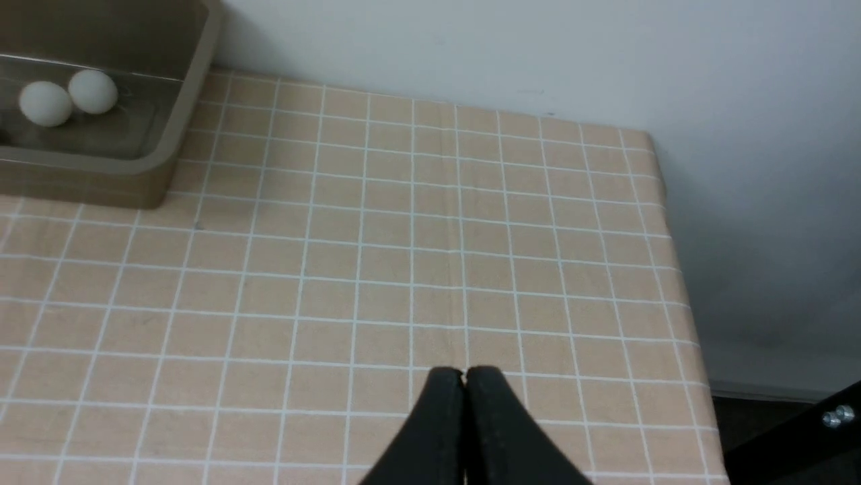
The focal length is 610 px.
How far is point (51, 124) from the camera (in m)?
0.56
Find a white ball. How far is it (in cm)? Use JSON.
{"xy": [91, 83], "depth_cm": 56.4}
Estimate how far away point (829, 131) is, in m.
0.71
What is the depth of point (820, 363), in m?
1.25
